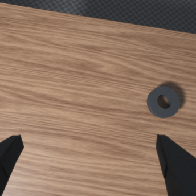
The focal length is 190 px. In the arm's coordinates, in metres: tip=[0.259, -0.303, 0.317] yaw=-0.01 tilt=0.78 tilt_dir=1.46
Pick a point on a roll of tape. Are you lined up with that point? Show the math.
Roll of tape: at (169, 97)
Going straight down, the gripper lands at: (92, 137)
Gap right in the picture ≈ 0.165 m
Gap up in the picture ≈ 0.085 m
Picture right, in the arm's axes = (cos(yaw), sin(yaw)) = (cos(-0.01), sin(-0.01)) = (1.000, -0.010)
Picture up, in the arm's axes = (-sin(yaw), cos(yaw)) = (0.010, 1.000)
Move = gap right × picture right + gap up × picture up = 0.165 × (1.000, -0.010) + 0.085 × (0.010, 1.000) = (0.166, 0.083) m
Target = tip + move = (0.259, -0.303) + (0.166, 0.083) = (0.425, -0.220) m
Length of the move = √(0.166² + 0.083²) = 0.186 m
Lined up (within 0.02 m)? 0.186 ≥ 0.02, so no
